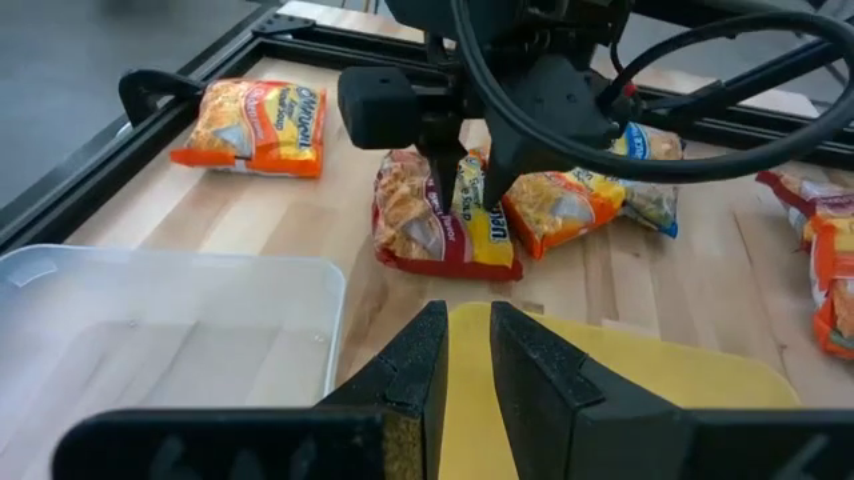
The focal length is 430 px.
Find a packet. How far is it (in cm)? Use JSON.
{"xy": [256, 135], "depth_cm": 37.3}
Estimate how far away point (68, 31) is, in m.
2.277
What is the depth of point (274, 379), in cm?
26.6
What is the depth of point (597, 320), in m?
0.319
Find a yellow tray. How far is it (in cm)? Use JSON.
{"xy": [698, 378], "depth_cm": 29.4}
